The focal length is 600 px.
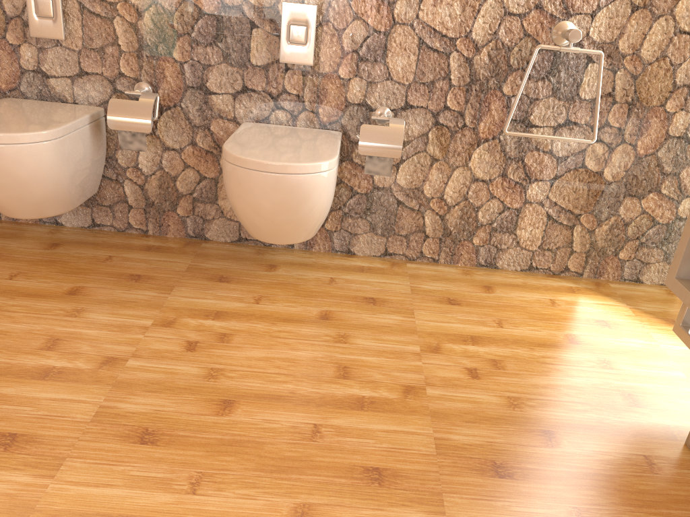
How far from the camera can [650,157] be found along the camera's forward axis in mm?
2230

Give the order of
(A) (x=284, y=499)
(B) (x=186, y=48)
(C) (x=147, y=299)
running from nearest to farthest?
(A) (x=284, y=499) → (C) (x=147, y=299) → (B) (x=186, y=48)

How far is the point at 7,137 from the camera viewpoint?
1.77 metres

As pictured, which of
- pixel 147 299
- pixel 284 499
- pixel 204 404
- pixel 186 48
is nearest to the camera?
pixel 284 499

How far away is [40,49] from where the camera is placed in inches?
84.0

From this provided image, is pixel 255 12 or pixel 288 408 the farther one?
pixel 255 12

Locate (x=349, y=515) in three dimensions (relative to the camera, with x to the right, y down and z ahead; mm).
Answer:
(9, 537, 1245)

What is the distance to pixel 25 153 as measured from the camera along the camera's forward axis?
1.81 m

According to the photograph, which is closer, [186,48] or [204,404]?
[204,404]

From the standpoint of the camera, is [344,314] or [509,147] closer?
[344,314]

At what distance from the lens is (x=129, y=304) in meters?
1.93

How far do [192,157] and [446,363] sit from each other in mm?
1230

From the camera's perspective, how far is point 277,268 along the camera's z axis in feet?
7.49

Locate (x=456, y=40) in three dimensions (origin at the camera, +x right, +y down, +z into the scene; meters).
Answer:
(0.39, -0.76, 2.08)

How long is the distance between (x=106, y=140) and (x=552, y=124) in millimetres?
1664

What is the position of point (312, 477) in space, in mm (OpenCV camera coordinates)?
(-71, 489, 1332)

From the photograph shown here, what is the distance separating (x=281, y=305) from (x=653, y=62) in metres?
1.55

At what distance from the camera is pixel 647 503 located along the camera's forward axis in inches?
53.4

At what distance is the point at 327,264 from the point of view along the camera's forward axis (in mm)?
2358

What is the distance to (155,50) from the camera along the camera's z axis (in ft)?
6.96

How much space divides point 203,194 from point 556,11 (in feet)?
4.71

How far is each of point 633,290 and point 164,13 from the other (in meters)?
2.07

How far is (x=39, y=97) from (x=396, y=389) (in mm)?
1681
